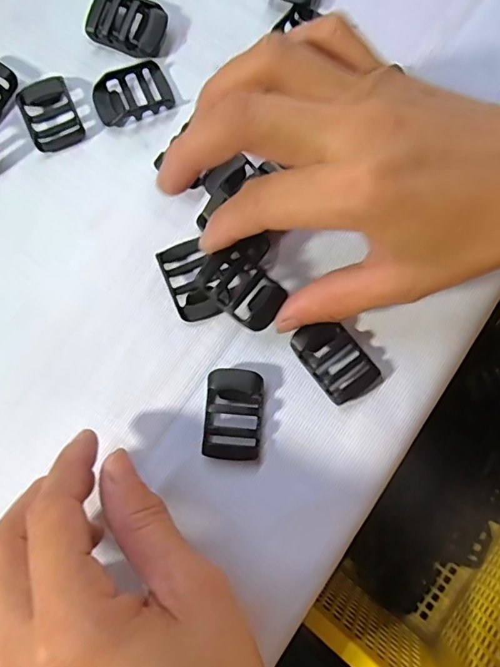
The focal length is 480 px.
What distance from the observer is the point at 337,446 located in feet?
0.697

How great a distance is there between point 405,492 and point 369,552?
2.10 inches

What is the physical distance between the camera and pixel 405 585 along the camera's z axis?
0.363m

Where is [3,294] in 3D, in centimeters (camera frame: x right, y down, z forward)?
(-11.9, -1.9, 23.3)

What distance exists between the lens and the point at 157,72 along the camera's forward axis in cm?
24.7

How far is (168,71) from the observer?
25.0 cm

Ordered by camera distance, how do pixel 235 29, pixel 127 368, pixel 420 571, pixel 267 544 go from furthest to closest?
pixel 420 571 > pixel 235 29 > pixel 127 368 > pixel 267 544

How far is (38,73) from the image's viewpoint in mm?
250

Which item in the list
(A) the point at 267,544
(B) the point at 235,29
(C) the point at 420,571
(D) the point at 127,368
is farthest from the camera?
(C) the point at 420,571

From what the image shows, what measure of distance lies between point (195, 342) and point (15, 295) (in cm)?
9.1

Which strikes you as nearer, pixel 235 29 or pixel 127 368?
pixel 127 368

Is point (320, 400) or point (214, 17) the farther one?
point (214, 17)

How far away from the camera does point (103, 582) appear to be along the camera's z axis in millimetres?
143

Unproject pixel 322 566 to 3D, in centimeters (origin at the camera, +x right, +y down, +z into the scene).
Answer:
(3.0, 9.6, 20.0)

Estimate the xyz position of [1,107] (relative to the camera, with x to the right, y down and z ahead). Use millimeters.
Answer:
(-125, -114, 244)

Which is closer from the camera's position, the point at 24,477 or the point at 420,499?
the point at 24,477

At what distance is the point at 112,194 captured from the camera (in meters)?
0.240

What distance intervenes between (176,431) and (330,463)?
6.9 centimetres

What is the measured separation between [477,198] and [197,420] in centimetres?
14.0

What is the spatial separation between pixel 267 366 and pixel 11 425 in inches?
4.76

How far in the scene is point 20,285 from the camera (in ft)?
0.767

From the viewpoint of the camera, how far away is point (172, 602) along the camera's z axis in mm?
148

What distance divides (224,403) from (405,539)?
24.4 cm
